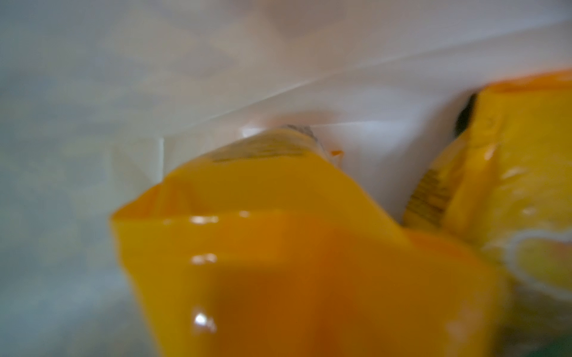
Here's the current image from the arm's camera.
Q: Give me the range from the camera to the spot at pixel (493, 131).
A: roughly 9 centimetres
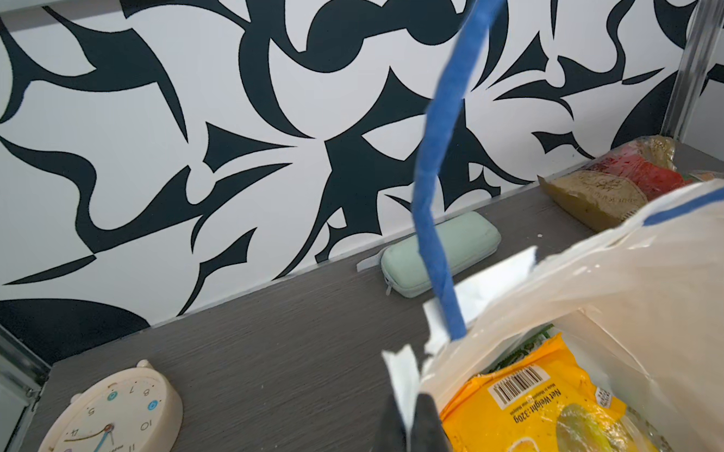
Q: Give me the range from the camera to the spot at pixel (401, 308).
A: roughly 50 centimetres
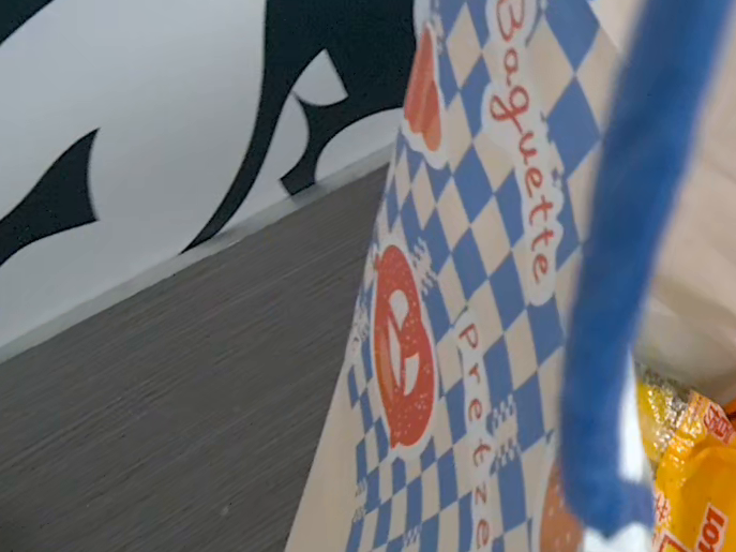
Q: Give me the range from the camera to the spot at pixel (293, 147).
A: roughly 53 centimetres
